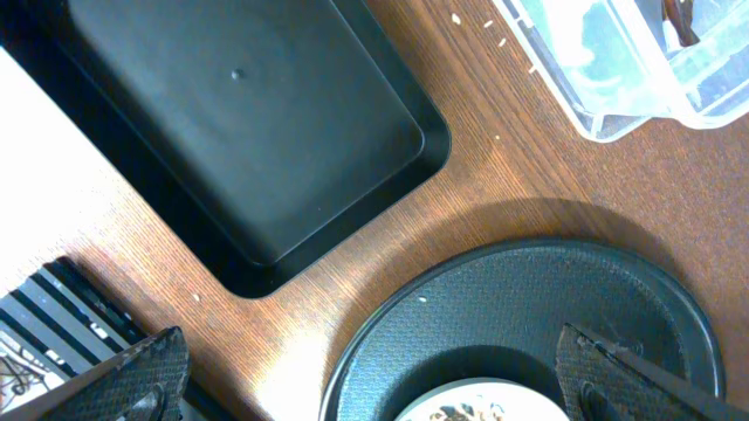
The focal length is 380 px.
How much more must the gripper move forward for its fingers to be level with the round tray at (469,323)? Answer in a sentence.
I'd say 181 millimetres.

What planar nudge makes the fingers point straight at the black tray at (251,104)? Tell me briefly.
Roughly 92 millimetres left and 20 millimetres up.

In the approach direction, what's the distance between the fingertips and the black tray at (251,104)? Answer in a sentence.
That'd be 214 millimetres.

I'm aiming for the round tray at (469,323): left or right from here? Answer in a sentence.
The answer is right.

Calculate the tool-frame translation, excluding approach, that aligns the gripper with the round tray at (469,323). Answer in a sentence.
It's 81 millimetres right and 158 millimetres down in the gripper's frame.

